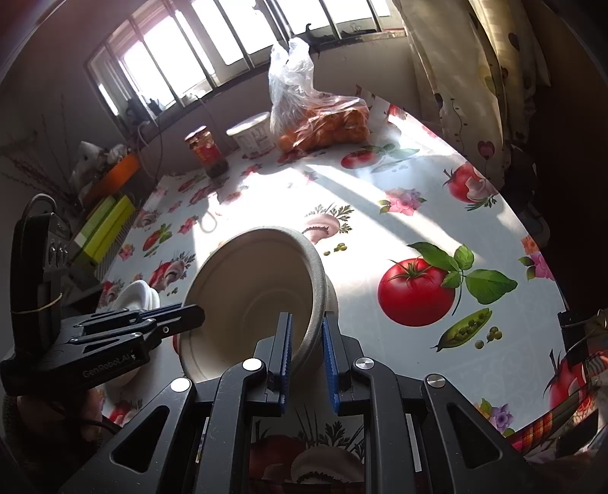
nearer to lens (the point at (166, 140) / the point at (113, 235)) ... point at (113, 235)
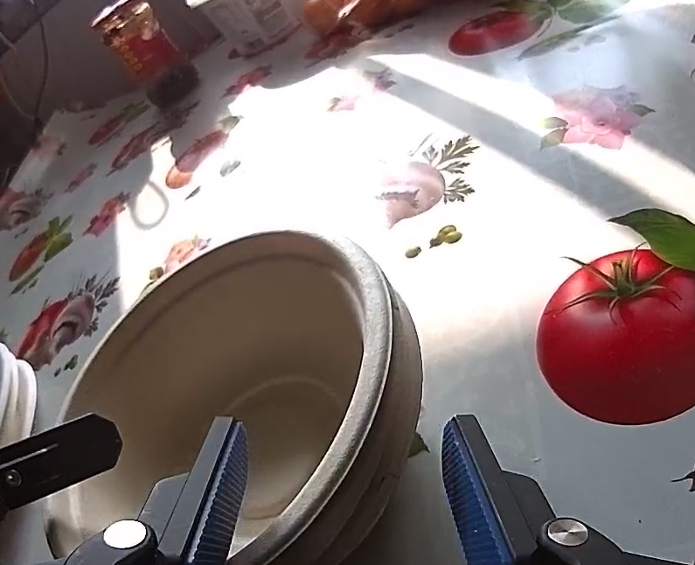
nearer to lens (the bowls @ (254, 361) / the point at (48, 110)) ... bowls @ (254, 361)
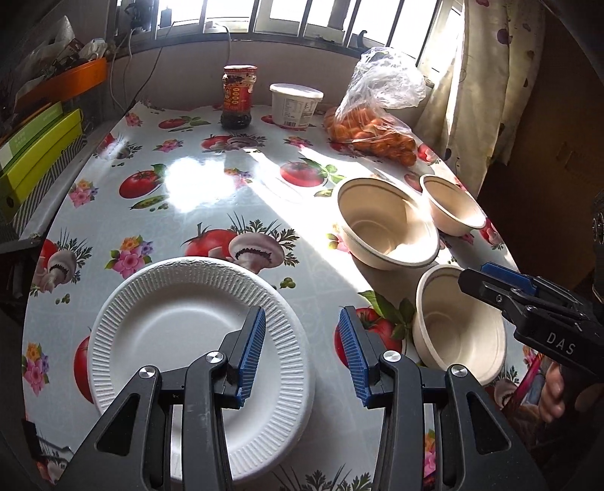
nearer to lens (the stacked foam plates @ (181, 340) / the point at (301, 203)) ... stacked foam plates @ (181, 340)
